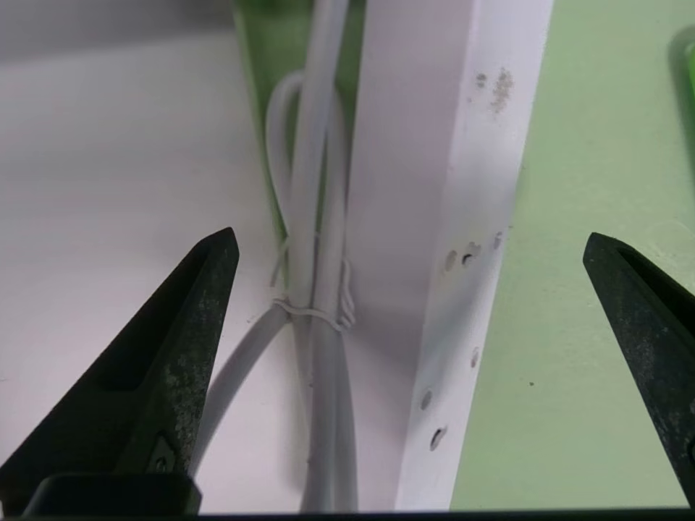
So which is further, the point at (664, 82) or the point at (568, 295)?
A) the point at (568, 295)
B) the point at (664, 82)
A) the point at (568, 295)
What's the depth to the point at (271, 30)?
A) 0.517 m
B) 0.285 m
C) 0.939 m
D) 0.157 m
D) 0.157 m
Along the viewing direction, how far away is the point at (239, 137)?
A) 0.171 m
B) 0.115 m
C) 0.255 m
A) 0.171 m
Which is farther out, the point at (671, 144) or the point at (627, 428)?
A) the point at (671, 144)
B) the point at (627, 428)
B) the point at (627, 428)
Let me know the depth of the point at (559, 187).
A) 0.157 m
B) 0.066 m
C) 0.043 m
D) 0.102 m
A) 0.157 m
